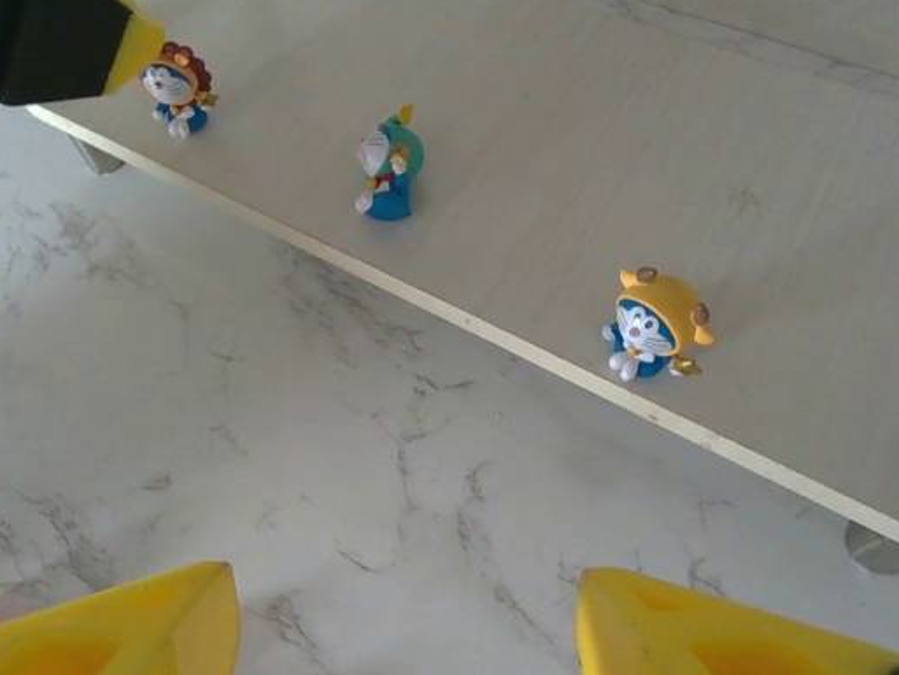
Relative to the gripper, the orange-topped figurine is on the right.
Moving straight along its axis, the tool tip reaches the level of the orange-topped figurine after 14.7 centimetres.
